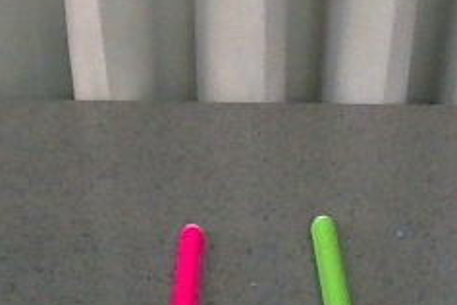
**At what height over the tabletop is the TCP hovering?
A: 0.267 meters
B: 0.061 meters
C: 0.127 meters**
A

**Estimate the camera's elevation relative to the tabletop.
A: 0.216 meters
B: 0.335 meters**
B

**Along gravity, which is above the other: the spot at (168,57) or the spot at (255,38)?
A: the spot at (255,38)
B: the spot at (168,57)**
A

